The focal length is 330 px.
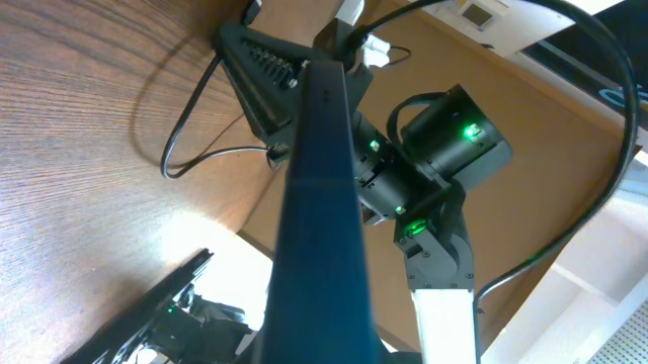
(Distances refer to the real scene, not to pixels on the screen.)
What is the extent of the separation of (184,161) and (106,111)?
5.43 inches

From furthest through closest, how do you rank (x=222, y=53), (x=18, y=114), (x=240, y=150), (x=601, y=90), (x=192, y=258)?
(x=601, y=90), (x=192, y=258), (x=240, y=150), (x=222, y=53), (x=18, y=114)

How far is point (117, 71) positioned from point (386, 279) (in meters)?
0.91

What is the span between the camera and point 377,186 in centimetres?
28.0

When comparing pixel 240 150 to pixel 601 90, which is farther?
pixel 601 90

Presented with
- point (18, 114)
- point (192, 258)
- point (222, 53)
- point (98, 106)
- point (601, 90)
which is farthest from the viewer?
point (601, 90)

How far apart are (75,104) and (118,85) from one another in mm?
27

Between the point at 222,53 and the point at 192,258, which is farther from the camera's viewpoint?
the point at 192,258

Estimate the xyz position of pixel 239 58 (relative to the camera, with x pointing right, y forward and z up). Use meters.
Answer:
(-0.059, 0.229, 0.087)

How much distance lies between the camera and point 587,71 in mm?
874

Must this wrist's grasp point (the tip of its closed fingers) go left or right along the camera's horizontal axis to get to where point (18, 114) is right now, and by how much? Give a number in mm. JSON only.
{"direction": "left", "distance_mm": 129}

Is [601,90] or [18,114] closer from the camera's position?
[18,114]

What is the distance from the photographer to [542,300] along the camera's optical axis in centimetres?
262.2

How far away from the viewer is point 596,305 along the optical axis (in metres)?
2.34

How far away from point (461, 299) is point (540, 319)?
3.03 meters

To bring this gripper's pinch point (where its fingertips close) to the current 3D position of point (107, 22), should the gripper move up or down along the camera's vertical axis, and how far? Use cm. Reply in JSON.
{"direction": "up", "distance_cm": 10.8}

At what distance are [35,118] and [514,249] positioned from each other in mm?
1050

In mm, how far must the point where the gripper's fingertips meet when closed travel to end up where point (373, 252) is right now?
899

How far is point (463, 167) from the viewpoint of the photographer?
0.27 metres

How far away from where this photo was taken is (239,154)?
481 mm

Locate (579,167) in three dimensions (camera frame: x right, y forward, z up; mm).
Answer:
(705, 899, 42)

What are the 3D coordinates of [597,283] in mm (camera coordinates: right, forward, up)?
(1822, 2167, -675)

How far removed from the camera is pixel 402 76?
3.046ft

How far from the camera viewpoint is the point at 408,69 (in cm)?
92.6

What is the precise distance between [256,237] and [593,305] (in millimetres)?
2656

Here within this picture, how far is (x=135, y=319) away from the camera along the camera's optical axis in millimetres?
435

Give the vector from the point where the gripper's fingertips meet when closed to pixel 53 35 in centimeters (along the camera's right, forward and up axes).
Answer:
(-11.0, 3.7, 9.4)
